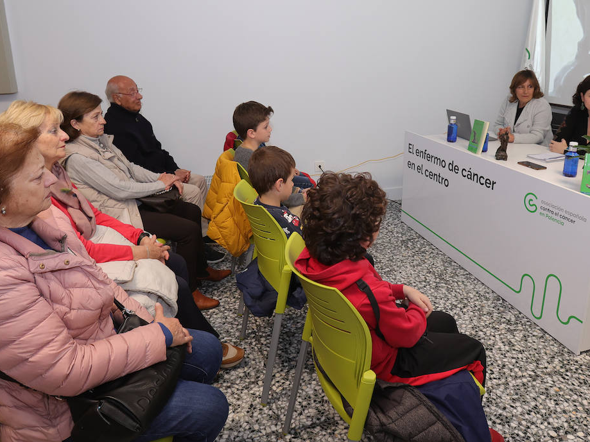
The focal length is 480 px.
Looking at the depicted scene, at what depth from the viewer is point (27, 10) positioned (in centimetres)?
345

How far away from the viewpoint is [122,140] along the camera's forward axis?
10.9 ft

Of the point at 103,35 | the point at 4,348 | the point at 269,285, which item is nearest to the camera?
the point at 4,348

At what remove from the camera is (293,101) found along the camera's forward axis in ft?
13.9

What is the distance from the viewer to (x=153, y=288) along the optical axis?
1808mm

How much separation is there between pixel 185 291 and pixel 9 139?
1083 millimetres

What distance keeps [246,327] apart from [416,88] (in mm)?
3106

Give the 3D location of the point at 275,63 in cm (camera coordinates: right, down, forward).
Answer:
(-17, -134, 410)

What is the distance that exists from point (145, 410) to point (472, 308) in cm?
208

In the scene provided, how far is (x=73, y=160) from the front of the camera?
248 cm

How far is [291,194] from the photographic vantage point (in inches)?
104

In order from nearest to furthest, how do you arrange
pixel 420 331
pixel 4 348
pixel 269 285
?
pixel 4 348
pixel 420 331
pixel 269 285

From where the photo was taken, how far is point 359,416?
1.30 metres

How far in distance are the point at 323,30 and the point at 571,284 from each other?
2.89 m

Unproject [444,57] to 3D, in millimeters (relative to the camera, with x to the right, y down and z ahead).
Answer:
(1420, -1553, 4562)

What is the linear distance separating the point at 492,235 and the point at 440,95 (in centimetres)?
224

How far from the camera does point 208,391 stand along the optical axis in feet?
4.49

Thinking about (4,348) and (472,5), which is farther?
(472,5)

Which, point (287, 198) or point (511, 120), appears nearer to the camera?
point (287, 198)

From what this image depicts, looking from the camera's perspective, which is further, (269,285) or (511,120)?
(511,120)

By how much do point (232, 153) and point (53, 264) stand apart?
1826 millimetres

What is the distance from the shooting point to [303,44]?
4125 millimetres

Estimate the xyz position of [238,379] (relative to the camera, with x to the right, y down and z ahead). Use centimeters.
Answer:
(-25, 72, 218)
